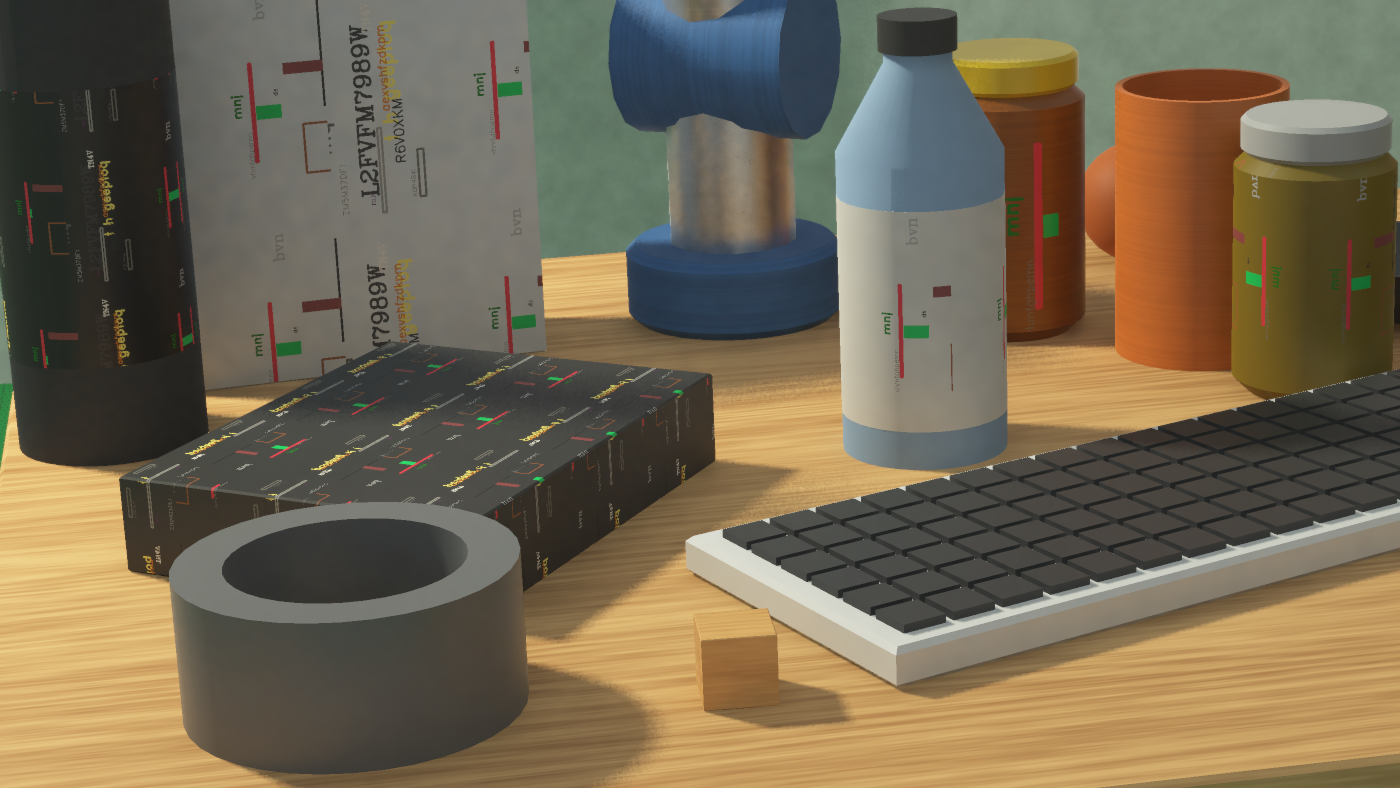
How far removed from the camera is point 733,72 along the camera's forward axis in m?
1.288

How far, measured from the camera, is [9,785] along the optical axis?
2.925 feet

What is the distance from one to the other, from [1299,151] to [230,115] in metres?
0.436

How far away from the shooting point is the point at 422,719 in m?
0.892

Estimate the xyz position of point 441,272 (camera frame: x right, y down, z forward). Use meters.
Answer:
(-0.111, -0.052, 1.290)

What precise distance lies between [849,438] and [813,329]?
0.594 feet

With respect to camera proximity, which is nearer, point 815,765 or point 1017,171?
point 815,765

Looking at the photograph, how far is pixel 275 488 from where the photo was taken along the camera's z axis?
40.74 inches

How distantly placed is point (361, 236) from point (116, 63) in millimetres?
165

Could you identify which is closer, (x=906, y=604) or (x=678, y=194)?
(x=906, y=604)

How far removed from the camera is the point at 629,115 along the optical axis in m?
1.326

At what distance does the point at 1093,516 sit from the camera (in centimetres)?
102.9

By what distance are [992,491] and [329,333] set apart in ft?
1.151

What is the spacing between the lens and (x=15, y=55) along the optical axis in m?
1.139

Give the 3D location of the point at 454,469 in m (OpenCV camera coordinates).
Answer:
(-0.086, 0.026, 1.047)

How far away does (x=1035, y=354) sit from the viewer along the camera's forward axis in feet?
4.197
